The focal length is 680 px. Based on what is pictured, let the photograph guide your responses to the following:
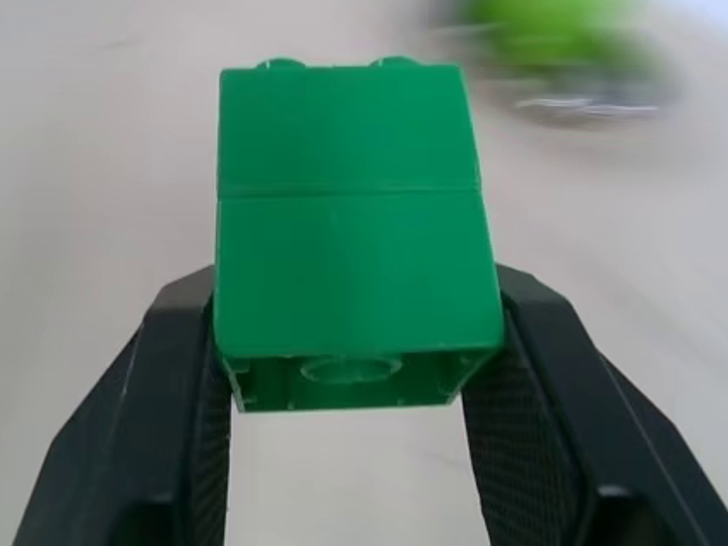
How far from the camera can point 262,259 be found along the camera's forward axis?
75mm

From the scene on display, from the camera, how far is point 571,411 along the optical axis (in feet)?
0.214

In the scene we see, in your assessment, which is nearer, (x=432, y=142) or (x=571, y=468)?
(x=571, y=468)

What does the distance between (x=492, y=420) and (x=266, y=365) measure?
27mm

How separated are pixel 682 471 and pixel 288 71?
0.203 ft

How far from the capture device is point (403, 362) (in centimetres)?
8.5

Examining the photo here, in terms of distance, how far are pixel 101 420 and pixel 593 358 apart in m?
0.049

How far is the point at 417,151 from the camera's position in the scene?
0.083 m

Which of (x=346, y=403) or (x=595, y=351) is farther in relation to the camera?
(x=346, y=403)

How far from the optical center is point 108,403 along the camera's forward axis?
0.065 metres

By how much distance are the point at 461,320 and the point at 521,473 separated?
1.7cm

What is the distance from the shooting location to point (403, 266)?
0.076 metres

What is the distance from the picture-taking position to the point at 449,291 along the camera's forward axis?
7.6cm

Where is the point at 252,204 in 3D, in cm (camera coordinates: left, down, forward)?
(1.3, -0.8, 7.7)

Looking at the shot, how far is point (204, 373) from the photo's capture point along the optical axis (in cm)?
6.9

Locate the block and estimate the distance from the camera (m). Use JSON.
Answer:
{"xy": [352, 233], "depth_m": 0.077}

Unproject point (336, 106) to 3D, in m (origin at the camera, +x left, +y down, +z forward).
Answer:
(0.003, -0.021, 0.084)
